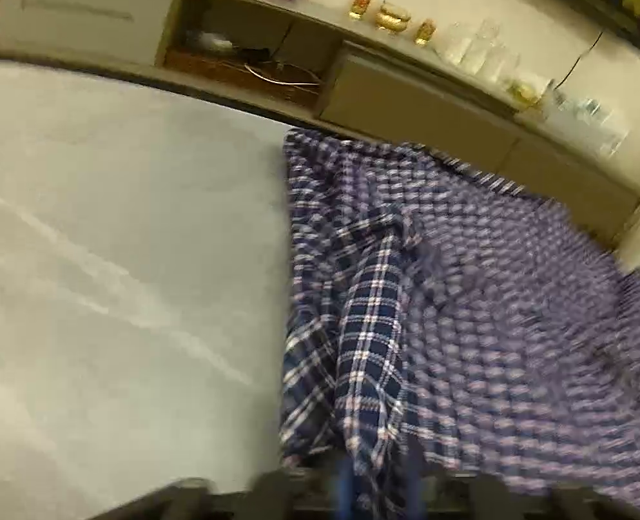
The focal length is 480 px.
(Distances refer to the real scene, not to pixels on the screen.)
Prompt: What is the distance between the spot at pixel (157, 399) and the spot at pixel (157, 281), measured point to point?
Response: roughly 2.3 inches

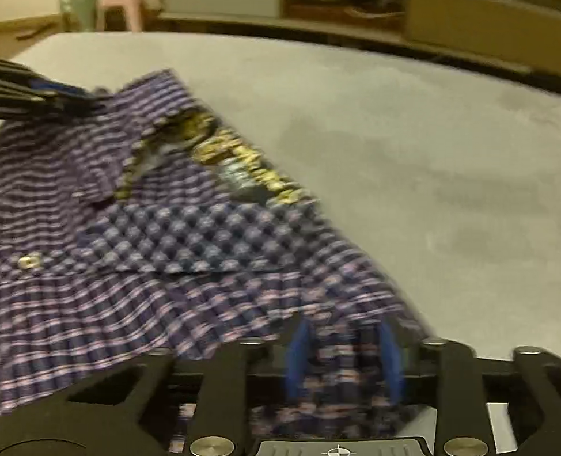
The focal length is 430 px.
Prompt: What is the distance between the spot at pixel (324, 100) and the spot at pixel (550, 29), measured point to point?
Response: roughly 40.9 inches

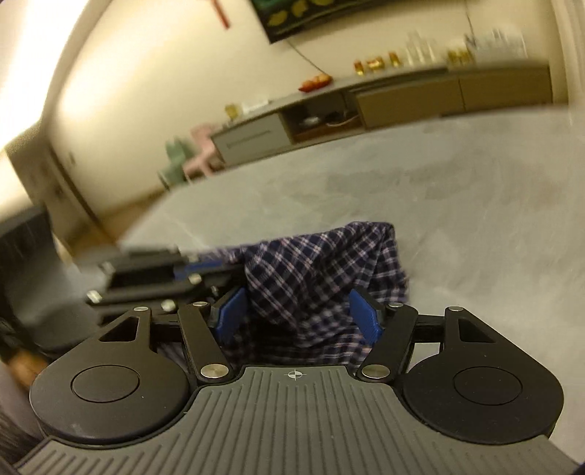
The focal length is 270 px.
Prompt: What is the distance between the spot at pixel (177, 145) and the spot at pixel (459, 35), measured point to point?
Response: roughly 97.1 inches

